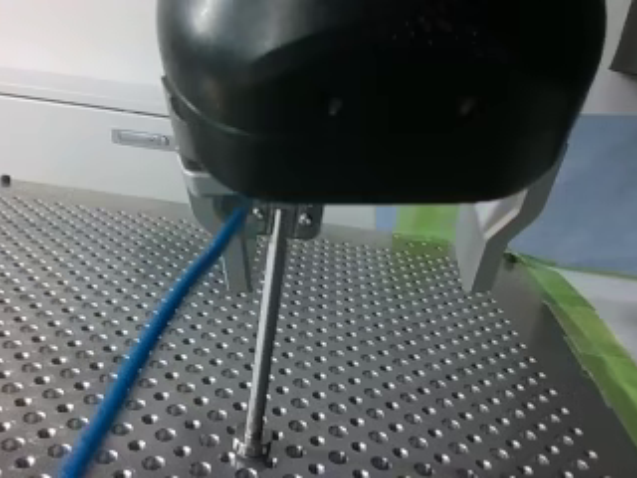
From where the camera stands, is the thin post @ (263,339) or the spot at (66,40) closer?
thin post @ (263,339)
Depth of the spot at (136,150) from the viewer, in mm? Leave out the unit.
1089
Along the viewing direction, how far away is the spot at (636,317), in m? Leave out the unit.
0.523
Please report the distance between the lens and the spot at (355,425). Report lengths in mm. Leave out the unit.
309
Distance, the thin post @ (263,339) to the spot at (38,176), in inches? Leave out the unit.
39.1
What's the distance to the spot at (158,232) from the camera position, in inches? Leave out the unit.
21.5
